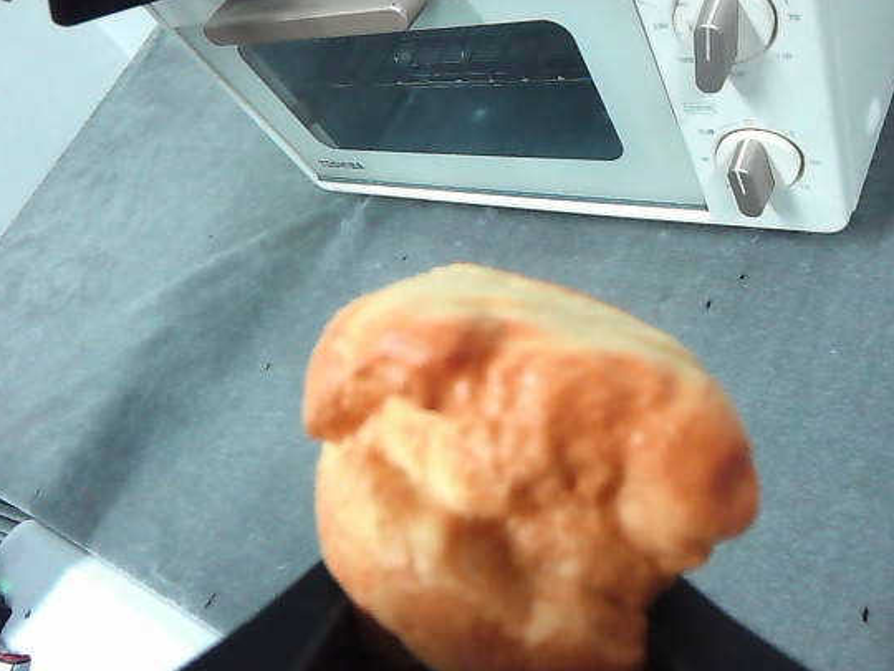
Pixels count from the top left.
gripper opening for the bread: 4.8 centimeters
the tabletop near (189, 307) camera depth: 59.9 centimeters
